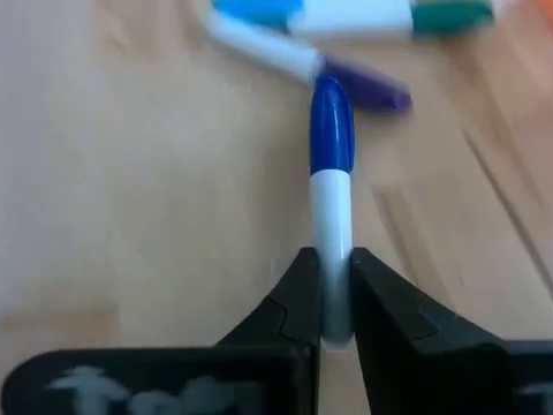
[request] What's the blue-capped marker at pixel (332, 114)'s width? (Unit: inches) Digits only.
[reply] 0.4
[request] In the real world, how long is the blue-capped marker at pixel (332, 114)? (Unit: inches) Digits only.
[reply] 3.3
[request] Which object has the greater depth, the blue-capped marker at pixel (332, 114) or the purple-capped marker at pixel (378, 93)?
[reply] purple-capped marker
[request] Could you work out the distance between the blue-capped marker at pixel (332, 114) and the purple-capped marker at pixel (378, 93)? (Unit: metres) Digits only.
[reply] 0.035
